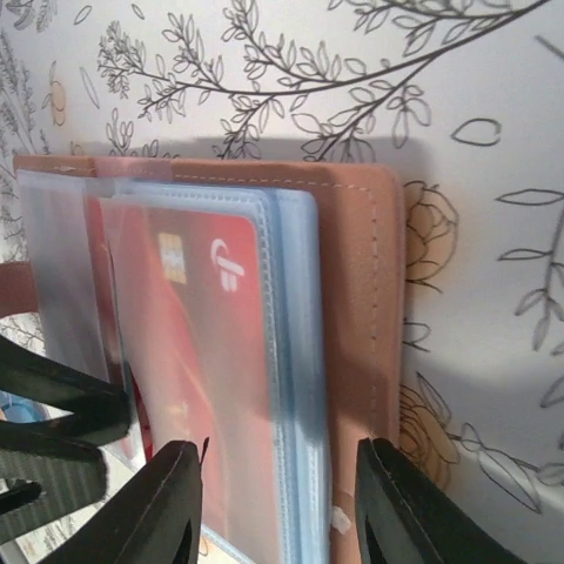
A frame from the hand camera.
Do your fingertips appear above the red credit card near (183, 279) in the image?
No.

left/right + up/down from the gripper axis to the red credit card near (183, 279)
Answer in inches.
Shift 0.9 in left and 1.0 in up.

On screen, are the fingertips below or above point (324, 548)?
The fingertips appear above point (324, 548) in the photo.

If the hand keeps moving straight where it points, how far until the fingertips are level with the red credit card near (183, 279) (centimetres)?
2.7 cm.

